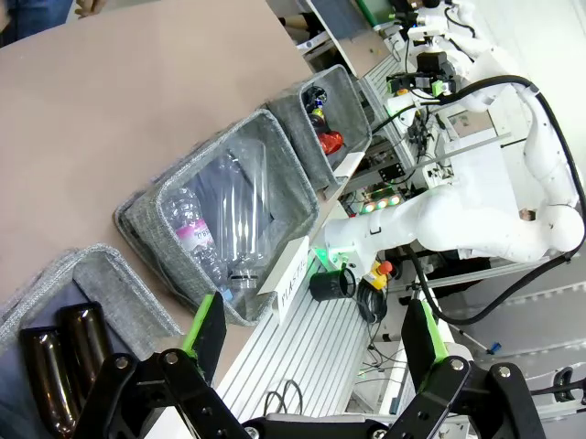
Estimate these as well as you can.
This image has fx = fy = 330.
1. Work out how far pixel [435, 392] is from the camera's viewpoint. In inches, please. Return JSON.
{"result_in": 3.1}
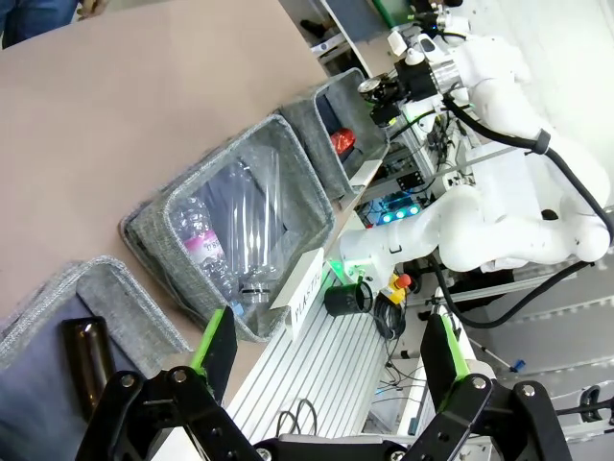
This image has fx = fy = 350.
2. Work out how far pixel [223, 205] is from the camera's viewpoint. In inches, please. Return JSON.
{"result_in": 20.8}
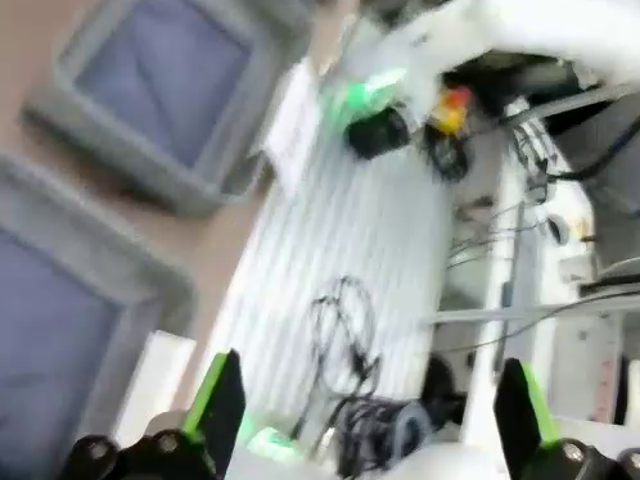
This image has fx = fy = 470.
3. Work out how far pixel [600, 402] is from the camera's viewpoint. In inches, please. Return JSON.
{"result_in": 34.1}
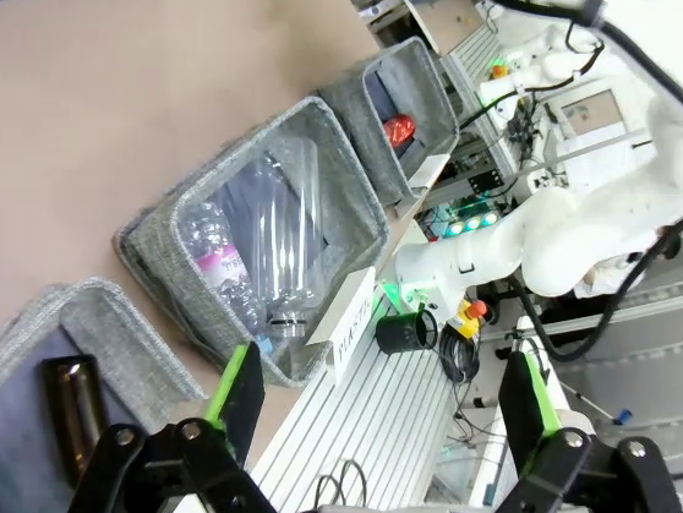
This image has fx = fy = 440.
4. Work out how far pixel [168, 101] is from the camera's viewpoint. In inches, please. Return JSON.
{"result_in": 19.0}
